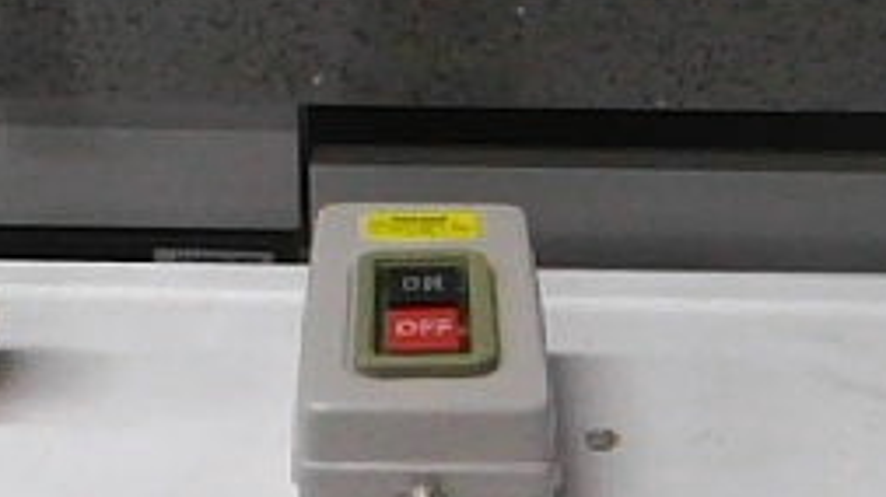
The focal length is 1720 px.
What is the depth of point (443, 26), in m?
0.488
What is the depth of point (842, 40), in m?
0.477
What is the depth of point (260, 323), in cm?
50.5
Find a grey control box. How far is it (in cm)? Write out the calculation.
Position in the image: (421, 404)
Edges: (299, 392), (548, 392)
Span in the image = 548 - 299 = 249 px
True span ≈ 5.5 cm
Depth = focal length · true span / span in the image = 1720 · 5.5 / 249 = 38.0 cm
